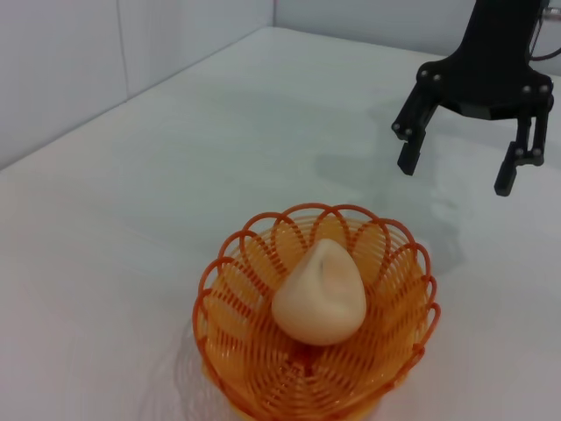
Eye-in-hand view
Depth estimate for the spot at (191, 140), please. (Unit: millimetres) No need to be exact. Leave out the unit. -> 550
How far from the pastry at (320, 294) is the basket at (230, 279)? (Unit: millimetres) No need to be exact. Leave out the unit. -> 56
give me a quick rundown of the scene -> An orange woven-style basket with a looped rim sits on a white surface, holding a single pale, rounded item with a pinched top. A black two-fingered gripper is visible at the upper right with its fingers open and nothing between them.
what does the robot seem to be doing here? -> It looks like a pick or place task with the item in the basket.
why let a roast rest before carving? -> So it keeps more of its juices.
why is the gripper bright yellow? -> It isn't, it's black.
